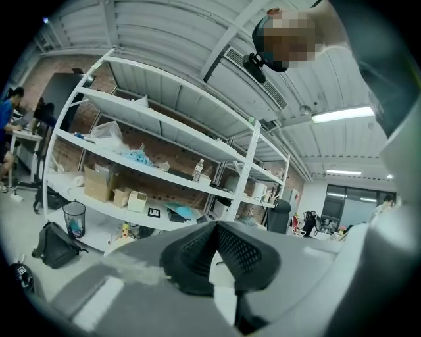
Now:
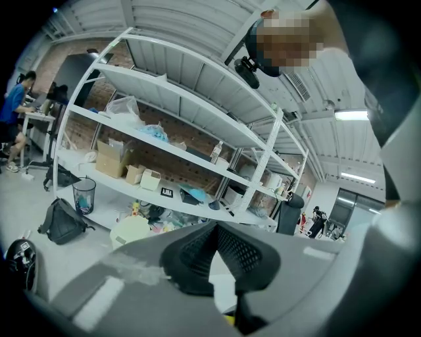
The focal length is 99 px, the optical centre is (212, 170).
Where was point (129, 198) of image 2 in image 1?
[118, 220]
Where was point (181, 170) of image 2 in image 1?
[168, 188]
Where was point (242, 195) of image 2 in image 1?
[228, 207]
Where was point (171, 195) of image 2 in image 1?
[158, 215]
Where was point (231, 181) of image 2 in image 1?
[215, 195]
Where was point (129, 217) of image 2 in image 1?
[120, 239]
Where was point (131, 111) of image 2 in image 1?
[114, 136]
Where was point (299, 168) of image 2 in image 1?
[283, 174]
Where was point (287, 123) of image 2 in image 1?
[268, 132]
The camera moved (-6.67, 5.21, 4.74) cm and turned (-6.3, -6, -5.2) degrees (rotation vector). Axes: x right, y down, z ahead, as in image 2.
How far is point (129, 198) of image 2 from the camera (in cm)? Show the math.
Same point in image 1: (118, 220)
Lens distortion: too large to triangulate
Depth by eye ≈ 101.7 cm
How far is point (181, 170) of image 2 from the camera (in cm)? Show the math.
Same point in image 1: (168, 188)
Lens distortion: small
With the camera's turn undone = (168, 188) rotated by (6.3, 6, 5.2) degrees = (179, 173)
Parallax in y = 173 - 170 = 3 px, too small to triangulate
Depth by eye ≈ 130.5 cm
